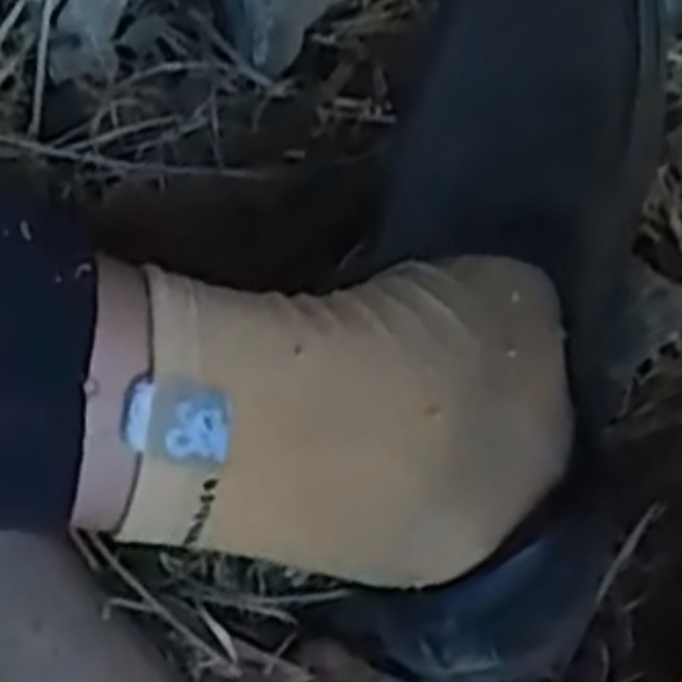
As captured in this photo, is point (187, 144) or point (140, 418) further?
point (187, 144)

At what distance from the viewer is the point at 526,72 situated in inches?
18.07

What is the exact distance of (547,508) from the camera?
41.3cm

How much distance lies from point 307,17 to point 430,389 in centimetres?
23.2

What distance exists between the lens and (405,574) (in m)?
0.409

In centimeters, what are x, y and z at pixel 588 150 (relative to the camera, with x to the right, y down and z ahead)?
(8.1, -6.2, 45.4)

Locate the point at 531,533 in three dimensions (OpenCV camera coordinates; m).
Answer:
(0.057, 0.058, 0.409)

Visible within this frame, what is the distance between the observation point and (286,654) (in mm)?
464

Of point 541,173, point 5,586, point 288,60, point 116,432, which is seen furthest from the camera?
point 288,60

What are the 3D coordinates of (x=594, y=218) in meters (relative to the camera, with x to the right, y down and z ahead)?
(0.085, -0.041, 0.463)

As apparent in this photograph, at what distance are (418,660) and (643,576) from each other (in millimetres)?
95

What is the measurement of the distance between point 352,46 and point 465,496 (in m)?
0.251

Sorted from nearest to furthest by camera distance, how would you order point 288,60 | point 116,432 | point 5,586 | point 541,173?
point 116,432, point 5,586, point 541,173, point 288,60

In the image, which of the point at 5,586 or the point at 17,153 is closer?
the point at 5,586

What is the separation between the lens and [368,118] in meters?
0.568

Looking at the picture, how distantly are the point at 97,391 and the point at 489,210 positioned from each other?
0.521 feet

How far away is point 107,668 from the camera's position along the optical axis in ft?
1.335

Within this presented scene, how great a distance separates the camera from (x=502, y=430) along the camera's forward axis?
0.409 meters

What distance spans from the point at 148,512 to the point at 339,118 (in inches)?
9.25

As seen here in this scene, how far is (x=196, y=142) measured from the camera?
53.9 centimetres

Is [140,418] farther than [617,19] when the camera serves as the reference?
No

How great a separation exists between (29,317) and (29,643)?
11.2 cm

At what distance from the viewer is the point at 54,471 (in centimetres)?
37.1
